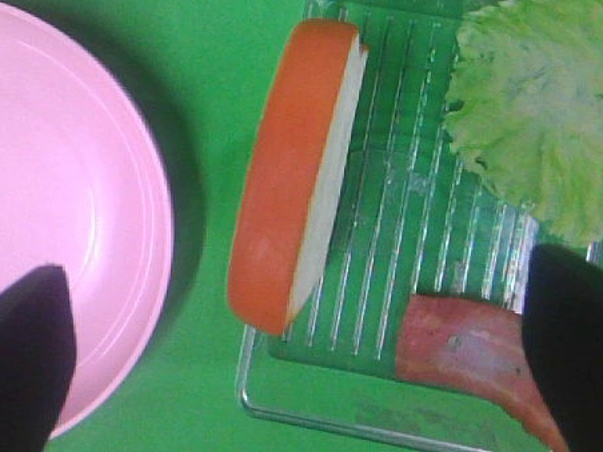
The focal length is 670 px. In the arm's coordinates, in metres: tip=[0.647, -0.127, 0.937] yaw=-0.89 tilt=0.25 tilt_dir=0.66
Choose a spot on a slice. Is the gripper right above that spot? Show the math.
Slice: at (284, 223)
Going straight down, the gripper lands at: (280, 211)
Error right in the picture ≈ 0.002 m
Error up in the picture ≈ -0.003 m
Picture right, in the arm's axes = (cos(yaw), sin(yaw)) = (cos(-0.89), sin(-0.89)) = (0.629, -0.777)
Picture up, in the arm's axes = (-sin(yaw), cos(yaw)) = (0.777, 0.629)
Move = error right · picture right + error up · picture up = 0.002 · (0.629, -0.777) + (-0.003) · (0.777, 0.629) = (-0.001, -0.003) m
New position = tip + move = (0.647, -0.127) + (-0.001, -0.003) = (0.646, -0.130) m
Length of the move = √((-0.001)² + (-0.003)²) = 0.003 m
Lined up (within 0.02 m)? 0.003 < 0.02, so yes
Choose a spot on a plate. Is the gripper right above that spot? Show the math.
Plate: at (10, 159)
Going straight down, the gripper lands at: (280, 211)
Error right in the picture ≈ -0.125 m
Error up in the picture ≈ -0.007 m, ignoring height (the point only appears above the landing spot because of the viewpoint)
Picture right, in the arm's axes = (cos(yaw), sin(yaw)) = (cos(-0.89), sin(-0.89)) = (0.629, -0.777)
Picture up, in the arm's axes = (-sin(yaw), cos(yaw)) = (0.777, 0.629)
Move = error right · picture right + error up · picture up = -0.125 · (0.629, -0.777) + (-0.007) · (0.777, 0.629) = (-0.084, 0.093) m
New position = tip + move = (0.647, -0.127) + (-0.084, 0.093) = (0.563, -0.034) m
Length of the move = √((-0.084)² + 0.093²) = 0.125 m
Lined up (within 0.02 m)? 0.125 ≥ 0.02, so no
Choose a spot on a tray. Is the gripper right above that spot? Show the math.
Tray: at (418, 227)
Going straight down, the gripper lands at: (280, 211)
Error right in the picture ≈ 0.069 m
Error up in the picture ≈ -0.037 m
Picture right, in the arm's axes = (cos(yaw), sin(yaw)) = (cos(-0.89), sin(-0.89)) = (0.629, -0.777)
Picture up, in the arm's axes = (-sin(yaw), cos(yaw)) = (0.777, 0.629)
Move = error right · picture right + error up · picture up = 0.069 · (0.629, -0.777) + (-0.037) · (0.777, 0.629) = (0.015, -0.077) m
New position = tip + move = (0.647, -0.127) + (0.015, -0.077) = (0.662, -0.204) m
Length of the move = √(0.015² + (-0.077)²) = 0.078 m
Lined up (within 0.02 m)? 0.078 ≥ 0.02, so no
